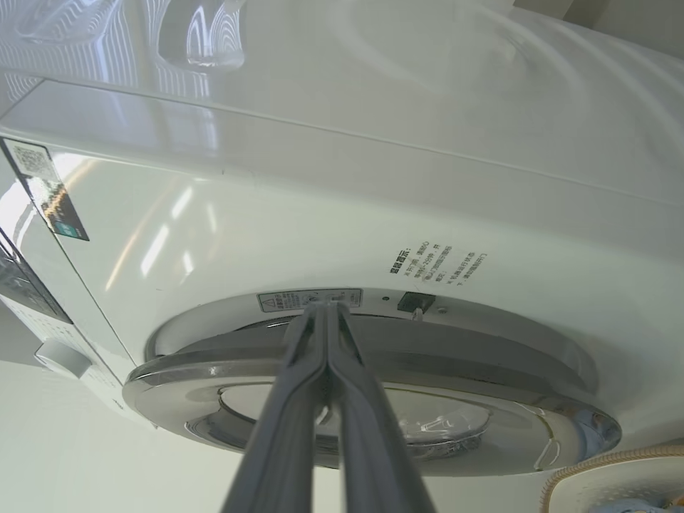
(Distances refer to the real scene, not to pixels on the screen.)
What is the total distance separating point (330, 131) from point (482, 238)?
9.0cm

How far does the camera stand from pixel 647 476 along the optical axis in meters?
0.465

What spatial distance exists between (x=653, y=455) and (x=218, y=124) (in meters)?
0.590

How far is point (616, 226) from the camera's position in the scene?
180 millimetres

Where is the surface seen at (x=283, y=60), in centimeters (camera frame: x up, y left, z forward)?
(11.4, 3.4, 20.3)

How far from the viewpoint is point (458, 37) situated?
255mm

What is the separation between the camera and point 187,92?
0.174 meters

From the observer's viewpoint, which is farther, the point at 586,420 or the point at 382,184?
the point at 586,420

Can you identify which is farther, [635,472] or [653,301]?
[635,472]

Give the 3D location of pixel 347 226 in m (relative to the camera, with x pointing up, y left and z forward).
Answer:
(0.015, -0.002, 0.175)

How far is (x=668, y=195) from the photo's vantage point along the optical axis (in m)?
0.201

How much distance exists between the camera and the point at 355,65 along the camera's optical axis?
0.704ft

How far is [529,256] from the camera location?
0.604 feet

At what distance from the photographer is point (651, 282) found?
0.634ft

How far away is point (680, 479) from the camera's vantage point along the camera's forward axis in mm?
449

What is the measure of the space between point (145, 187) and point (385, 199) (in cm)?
11.2

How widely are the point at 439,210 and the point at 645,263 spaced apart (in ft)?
0.350

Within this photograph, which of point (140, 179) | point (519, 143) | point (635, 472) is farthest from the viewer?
point (635, 472)

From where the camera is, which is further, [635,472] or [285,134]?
[635,472]

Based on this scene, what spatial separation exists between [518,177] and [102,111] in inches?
8.08

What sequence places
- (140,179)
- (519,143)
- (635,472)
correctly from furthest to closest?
(635,472), (519,143), (140,179)

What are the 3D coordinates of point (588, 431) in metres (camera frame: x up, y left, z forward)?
(-0.104, -0.147, 0.220)
